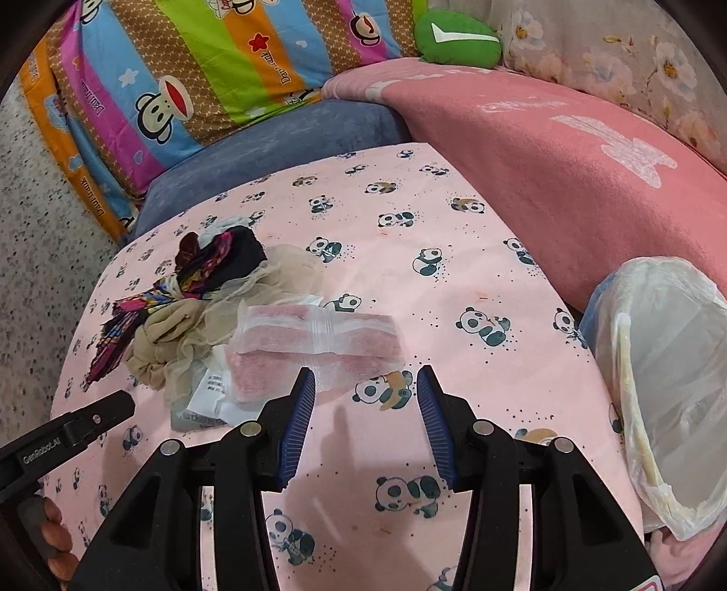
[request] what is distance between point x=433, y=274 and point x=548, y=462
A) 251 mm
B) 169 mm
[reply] B) 169 mm
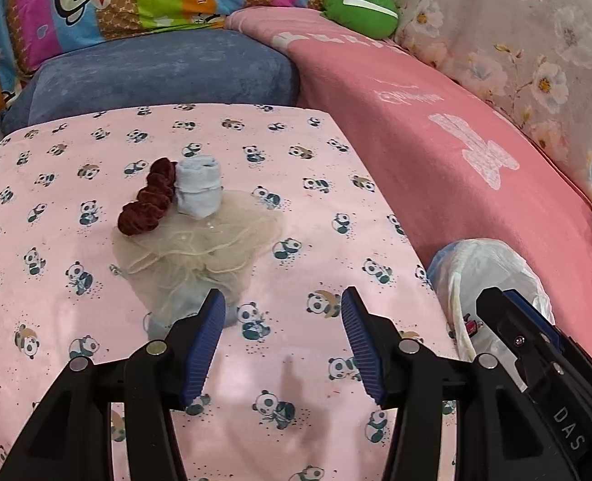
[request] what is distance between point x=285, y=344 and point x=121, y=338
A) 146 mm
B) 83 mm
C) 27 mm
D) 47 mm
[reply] A) 146 mm
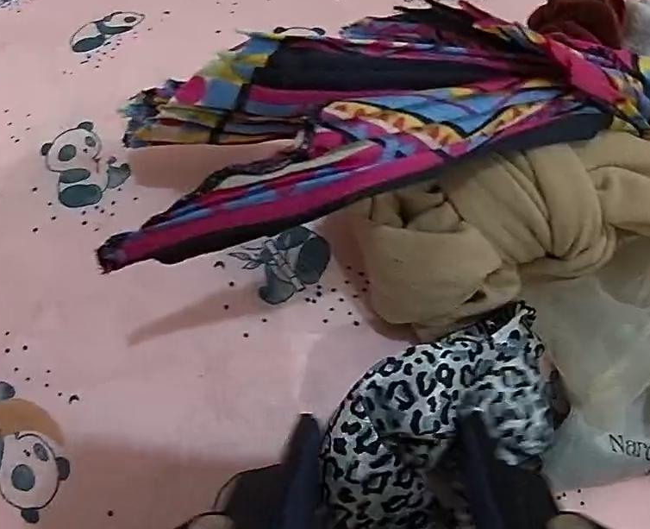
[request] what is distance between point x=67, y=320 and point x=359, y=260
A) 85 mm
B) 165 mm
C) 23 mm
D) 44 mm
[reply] A) 85 mm
